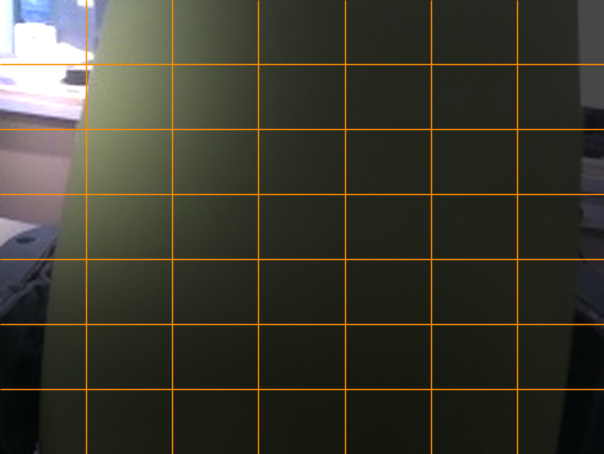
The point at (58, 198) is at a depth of 1.597 meters.
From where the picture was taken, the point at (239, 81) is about 0.055 meters away.
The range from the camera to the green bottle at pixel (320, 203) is 0.056 meters.
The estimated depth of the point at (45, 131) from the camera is 1.529 meters.
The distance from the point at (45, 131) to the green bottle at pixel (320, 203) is 1.671 meters.
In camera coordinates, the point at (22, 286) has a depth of 0.074 meters.
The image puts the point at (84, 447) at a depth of 0.062 meters.
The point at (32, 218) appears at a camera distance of 1.632 meters.
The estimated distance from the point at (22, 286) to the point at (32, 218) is 1.746 meters.
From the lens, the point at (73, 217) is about 0.060 meters away.
